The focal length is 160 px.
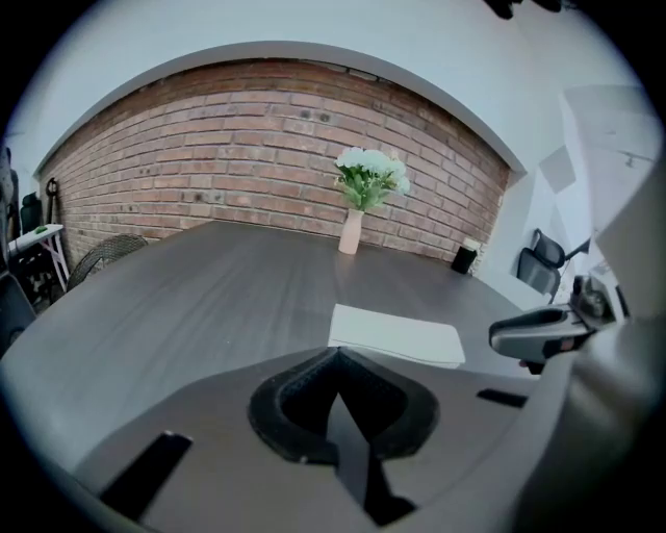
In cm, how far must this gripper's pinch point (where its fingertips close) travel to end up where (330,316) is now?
9.5

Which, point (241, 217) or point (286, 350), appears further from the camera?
point (241, 217)

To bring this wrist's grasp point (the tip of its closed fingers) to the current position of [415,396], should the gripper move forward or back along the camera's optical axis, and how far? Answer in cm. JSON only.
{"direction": "back", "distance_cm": 6.7}

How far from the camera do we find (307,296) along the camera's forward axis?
234 millimetres

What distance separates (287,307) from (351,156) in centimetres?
33.7

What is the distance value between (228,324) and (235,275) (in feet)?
0.364

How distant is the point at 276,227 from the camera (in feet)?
1.890

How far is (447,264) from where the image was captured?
0.653 metres

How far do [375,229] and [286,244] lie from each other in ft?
1.206

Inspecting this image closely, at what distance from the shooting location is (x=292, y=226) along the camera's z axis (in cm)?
58.2

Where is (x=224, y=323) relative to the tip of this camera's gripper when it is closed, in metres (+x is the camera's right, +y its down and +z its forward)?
(-0.131, 0.010, 0.040)

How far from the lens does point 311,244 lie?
0.480 meters

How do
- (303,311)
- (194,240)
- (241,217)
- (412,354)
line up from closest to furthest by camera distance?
(412,354) < (303,311) < (194,240) < (241,217)

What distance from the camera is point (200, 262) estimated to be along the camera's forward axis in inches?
9.50

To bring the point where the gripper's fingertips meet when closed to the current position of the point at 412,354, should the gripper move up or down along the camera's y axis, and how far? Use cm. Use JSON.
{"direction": "down", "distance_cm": 3.7}

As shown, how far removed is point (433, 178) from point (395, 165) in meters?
0.399

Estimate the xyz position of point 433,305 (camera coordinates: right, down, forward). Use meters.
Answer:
(0.201, 0.079, 0.284)

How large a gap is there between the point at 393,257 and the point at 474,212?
574 mm

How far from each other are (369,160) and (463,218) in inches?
25.97

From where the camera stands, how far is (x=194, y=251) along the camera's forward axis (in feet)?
0.897

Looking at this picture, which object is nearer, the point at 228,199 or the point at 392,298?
the point at 392,298

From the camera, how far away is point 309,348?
5.95 inches

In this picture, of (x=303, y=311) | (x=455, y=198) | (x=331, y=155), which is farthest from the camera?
(x=455, y=198)

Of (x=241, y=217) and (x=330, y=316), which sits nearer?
(x=330, y=316)

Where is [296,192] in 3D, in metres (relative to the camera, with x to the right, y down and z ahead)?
(-0.138, -0.272, 0.534)

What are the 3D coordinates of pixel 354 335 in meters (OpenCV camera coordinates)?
(0.020, 0.069, 0.149)

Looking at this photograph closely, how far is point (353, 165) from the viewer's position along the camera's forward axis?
32.3 centimetres
